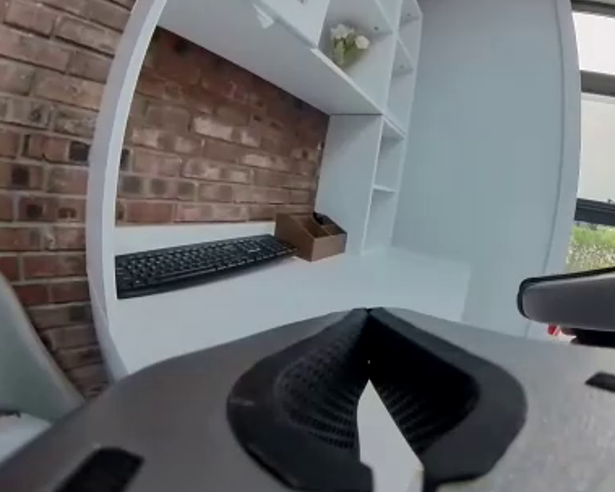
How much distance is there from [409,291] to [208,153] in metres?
0.65

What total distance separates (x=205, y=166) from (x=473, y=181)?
3.797 feet

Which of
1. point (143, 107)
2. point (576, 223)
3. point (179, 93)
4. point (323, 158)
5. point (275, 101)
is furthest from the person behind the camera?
point (576, 223)

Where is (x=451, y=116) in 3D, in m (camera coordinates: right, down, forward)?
(0.736, -0.658, 1.001)

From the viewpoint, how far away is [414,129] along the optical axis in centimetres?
111.8

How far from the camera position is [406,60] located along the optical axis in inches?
31.19

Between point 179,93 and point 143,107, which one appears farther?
point 179,93

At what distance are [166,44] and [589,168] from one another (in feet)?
6.82

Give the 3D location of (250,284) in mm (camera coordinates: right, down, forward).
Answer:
(-121, 84, 541)

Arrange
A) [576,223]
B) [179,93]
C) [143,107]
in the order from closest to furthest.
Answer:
[143,107]
[179,93]
[576,223]

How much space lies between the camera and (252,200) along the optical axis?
32.19 inches

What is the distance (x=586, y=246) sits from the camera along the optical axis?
94.7 centimetres

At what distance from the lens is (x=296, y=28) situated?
1.123 ft

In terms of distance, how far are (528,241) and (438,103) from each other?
86.5 cm

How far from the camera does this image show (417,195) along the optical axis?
116.1 cm

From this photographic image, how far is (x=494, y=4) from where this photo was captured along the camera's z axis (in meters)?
0.71

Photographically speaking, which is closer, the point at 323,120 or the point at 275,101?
the point at 275,101

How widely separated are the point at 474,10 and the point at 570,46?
0.61m

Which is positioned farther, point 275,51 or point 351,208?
point 351,208

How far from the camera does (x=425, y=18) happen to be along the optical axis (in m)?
0.96

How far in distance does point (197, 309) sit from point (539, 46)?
1798 millimetres

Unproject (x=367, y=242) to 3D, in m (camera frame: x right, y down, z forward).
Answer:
(0.266, -0.010, 1.087)

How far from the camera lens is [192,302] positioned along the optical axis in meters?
0.43
